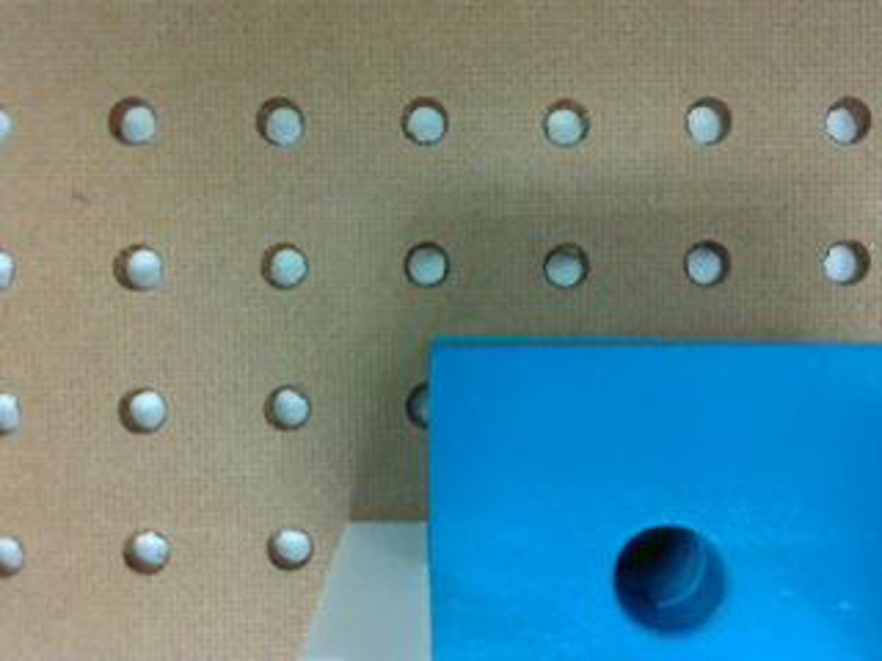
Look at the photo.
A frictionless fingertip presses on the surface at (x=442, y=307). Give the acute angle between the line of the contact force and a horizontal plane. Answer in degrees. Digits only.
90
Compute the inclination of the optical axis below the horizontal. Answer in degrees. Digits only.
86
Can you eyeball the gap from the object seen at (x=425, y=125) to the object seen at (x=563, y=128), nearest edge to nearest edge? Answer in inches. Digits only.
0.7
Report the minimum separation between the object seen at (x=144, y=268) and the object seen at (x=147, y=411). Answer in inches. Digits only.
0.7
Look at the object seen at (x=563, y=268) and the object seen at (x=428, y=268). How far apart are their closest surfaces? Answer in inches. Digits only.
0.7
